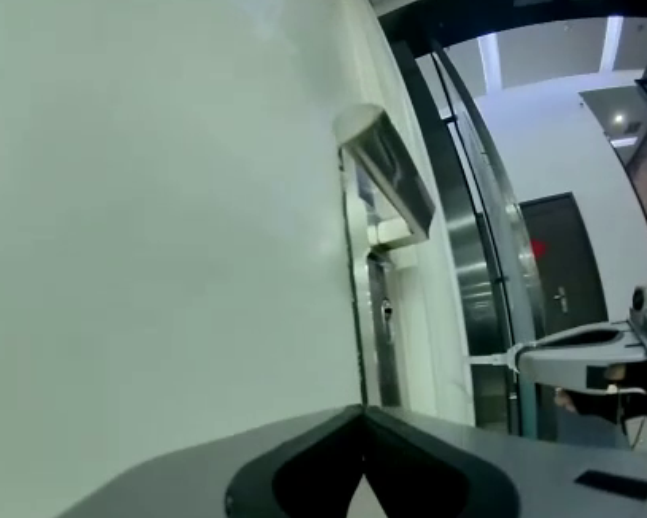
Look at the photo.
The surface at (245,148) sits 13.1 cm from the camera.
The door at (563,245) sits 204.3 cm from the camera.
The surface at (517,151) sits 257.7 cm from the camera.
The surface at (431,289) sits 24.6 cm from the camera.
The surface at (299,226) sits 15.4 cm from the camera.
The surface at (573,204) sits 203.2 cm from the camera.
